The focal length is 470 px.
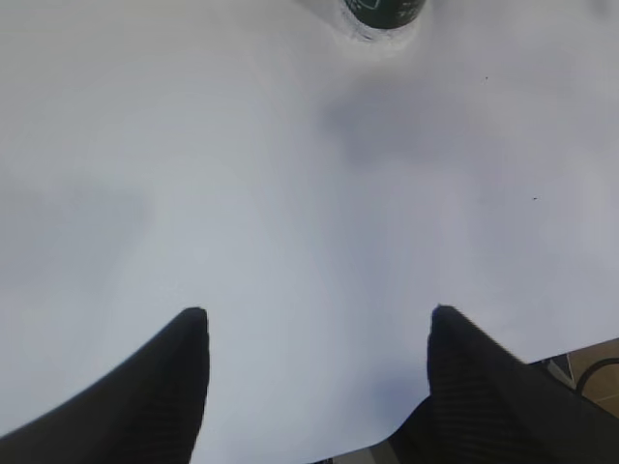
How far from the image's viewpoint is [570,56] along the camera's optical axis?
1.238 ft

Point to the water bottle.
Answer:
(384, 13)

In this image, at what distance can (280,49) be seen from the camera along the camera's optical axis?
35.9 cm

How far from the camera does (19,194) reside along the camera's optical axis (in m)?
0.335

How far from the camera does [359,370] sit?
1.128ft

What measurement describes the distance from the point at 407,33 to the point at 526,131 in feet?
0.390

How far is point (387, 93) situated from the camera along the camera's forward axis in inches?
14.29

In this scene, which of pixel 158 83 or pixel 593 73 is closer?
pixel 158 83

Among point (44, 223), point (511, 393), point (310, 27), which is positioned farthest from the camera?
point (310, 27)

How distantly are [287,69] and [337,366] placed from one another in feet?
0.729

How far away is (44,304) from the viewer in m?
0.330

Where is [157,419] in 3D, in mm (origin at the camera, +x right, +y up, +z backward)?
(-27, -36, -86)

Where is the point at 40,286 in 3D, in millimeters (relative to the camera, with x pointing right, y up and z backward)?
(-186, -48, -331)

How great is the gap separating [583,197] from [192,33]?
321mm

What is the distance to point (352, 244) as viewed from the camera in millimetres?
351

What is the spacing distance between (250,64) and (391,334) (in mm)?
225

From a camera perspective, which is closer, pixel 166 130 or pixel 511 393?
pixel 511 393

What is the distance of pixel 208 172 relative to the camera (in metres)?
0.347
